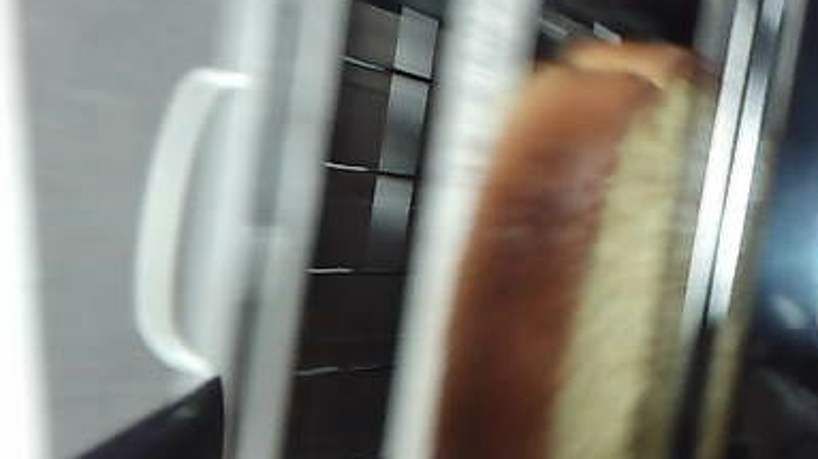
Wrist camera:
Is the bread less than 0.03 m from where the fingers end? yes
